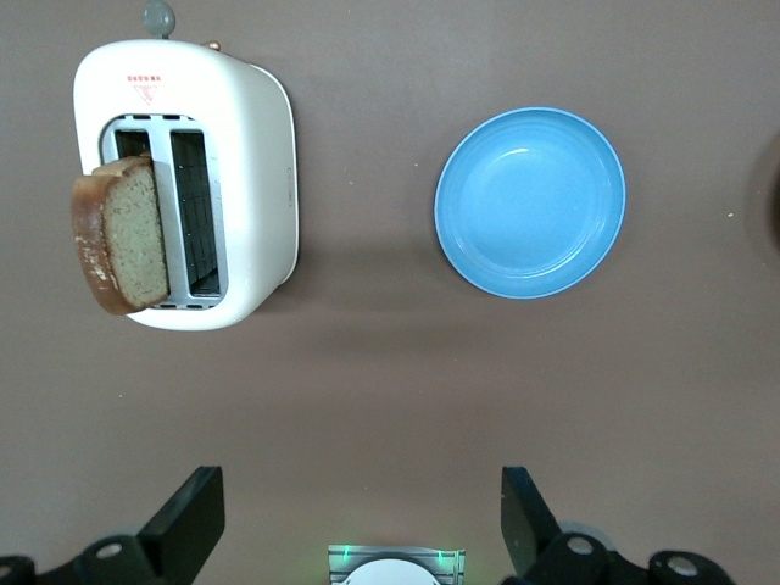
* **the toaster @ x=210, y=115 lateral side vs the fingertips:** left
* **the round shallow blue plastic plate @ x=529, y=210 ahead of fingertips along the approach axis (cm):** 36
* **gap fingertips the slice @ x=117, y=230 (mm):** 252
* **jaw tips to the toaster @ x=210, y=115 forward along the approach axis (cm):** 19
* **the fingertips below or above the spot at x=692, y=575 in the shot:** above
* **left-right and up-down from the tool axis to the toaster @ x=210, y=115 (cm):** 12 left; 18 up
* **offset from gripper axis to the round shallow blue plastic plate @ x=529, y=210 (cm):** 16 right; 13 up
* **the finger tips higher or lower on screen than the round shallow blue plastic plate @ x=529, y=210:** lower
